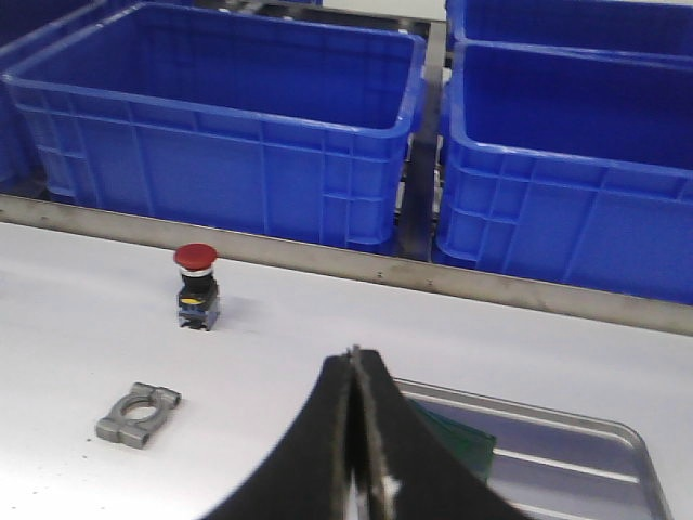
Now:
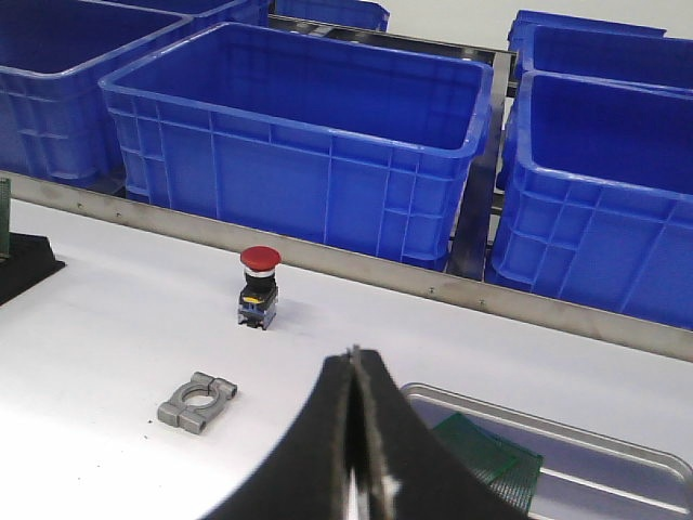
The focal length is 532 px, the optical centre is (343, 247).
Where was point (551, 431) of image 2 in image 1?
[501, 410]
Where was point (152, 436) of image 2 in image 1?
[91, 454]
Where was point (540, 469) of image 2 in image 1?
[493, 450]
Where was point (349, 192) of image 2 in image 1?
[286, 179]
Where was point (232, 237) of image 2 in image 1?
[168, 235]
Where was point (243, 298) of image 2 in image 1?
[181, 300]
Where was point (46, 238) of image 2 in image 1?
out of view
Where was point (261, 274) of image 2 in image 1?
[198, 273]
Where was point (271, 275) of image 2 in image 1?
[209, 273]
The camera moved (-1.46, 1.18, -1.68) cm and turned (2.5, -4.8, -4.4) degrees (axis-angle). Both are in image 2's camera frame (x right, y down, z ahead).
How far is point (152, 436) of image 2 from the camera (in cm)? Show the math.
In image 1: (91, 454)
Lens distortion: small
Without the rotation = (91, 454) rotated by (-2.5, 4.8, 4.4) degrees = (124, 455)
Parallax in x = 124 − 152 = -28 px
Pixels from centre = 124 − 343 = -219 px
Depth = (focal length × move right − pixels from centre × move ahead) / parallax = (532 × (-1.46) − (-219) × (-1.68)) / (-28) = (-776.72 − 367.92) / (-28) = -1144.64 / (-28) = 40.9 cm
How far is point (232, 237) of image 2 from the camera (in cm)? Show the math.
In image 1: (168, 235)
Lens distortion: small
Without the rotation = (168, 235) rotated by (-2.5, 4.8, 4.4) degrees = (217, 247)
Parallax in x = 217 − 232 = -15 px
Pixels from centre = 217 − 343 = -126 px
Depth = (focal length × move right − pixels from centre × move ahead) / parallax = (532 × (-1.46) − (-126) × (-1.68)) / (-15) = (-776.72 − 211.68) / (-15) = -988.4 / (-15) = 65.9 cm
